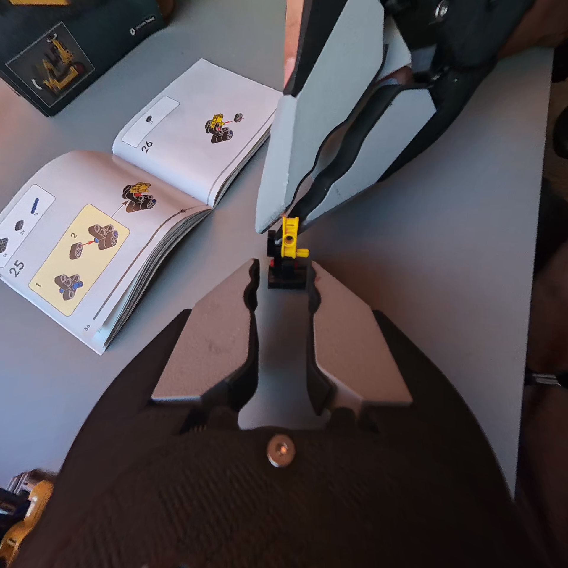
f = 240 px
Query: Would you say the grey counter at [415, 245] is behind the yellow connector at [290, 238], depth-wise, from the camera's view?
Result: yes
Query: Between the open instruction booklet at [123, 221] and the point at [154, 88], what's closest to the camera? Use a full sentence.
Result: The nearer to the camera, of the open instruction booklet at [123, 221] and the point at [154, 88], is the open instruction booklet at [123, 221].
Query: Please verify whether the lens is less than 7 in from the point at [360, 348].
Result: yes
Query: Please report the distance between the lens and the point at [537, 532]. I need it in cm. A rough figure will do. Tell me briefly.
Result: The point at [537, 532] sits 16 cm from the camera.
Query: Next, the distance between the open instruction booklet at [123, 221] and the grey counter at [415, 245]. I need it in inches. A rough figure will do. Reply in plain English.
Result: Straight-line distance, the open instruction booklet at [123, 221] to the grey counter at [415, 245]: 7 in.
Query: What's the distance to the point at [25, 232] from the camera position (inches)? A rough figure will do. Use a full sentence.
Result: The distance from the camera to the point at [25, 232] is 6 in.
